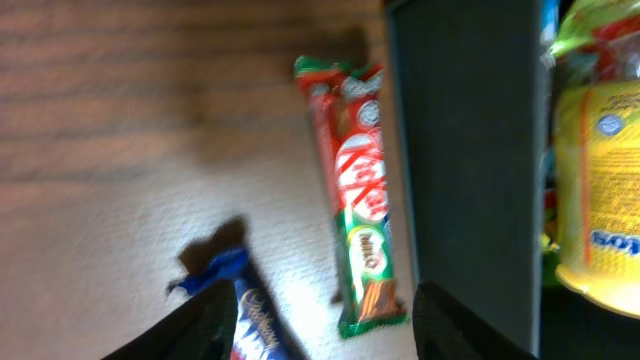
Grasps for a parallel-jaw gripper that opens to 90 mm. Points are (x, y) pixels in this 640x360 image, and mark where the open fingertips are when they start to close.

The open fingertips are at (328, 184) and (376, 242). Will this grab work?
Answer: No

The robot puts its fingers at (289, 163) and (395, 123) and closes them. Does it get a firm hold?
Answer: Yes

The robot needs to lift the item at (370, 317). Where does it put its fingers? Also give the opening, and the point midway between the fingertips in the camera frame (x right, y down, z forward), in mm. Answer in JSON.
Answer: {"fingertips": [[308, 217], [396, 196]], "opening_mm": 47, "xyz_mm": [16, 13, 163]}

